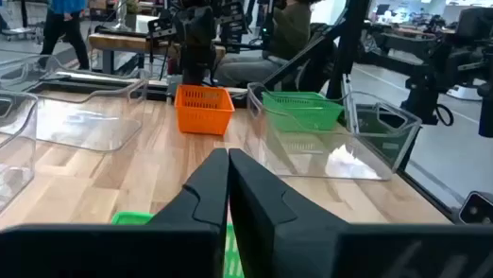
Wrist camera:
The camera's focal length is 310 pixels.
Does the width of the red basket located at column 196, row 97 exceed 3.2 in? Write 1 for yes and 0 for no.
1
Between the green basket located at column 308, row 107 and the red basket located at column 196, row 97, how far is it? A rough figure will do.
10 in
